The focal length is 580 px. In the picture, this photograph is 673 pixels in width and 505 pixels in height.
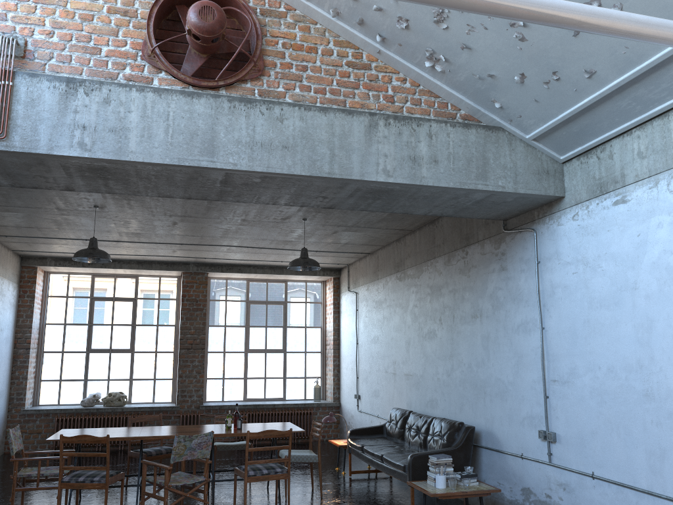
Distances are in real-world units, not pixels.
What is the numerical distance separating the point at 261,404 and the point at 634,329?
30.4 ft

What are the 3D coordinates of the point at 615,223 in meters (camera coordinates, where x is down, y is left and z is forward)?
(-0.25, -2.47, 5.16)

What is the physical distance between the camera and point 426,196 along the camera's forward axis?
585cm

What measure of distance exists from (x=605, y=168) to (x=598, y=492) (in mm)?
2916

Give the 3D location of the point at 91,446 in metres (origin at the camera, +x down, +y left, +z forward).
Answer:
(3.89, 4.91, 11.68)

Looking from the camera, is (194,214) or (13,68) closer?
(13,68)

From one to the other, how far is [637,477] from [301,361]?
9841 millimetres

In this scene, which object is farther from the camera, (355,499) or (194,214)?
(194,214)

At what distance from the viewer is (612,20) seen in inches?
85.8

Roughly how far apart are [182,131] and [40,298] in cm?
931

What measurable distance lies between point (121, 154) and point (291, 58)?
180 centimetres

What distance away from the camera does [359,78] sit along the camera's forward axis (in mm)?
5570

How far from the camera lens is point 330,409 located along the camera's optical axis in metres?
13.2

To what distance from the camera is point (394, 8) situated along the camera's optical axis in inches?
196

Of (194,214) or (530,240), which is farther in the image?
(194,214)

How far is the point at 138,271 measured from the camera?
12.8 meters

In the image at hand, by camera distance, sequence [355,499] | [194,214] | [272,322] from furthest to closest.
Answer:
1. [272,322]
2. [194,214]
3. [355,499]

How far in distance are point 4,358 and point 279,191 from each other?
8.37 meters

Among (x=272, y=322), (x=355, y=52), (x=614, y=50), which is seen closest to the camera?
(x=614, y=50)

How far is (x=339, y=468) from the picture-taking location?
386 inches

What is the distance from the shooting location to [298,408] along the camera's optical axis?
1304cm

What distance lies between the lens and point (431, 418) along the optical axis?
7.94m

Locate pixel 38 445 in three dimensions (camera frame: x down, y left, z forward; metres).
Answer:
(3.82, 5.91, 11.56)
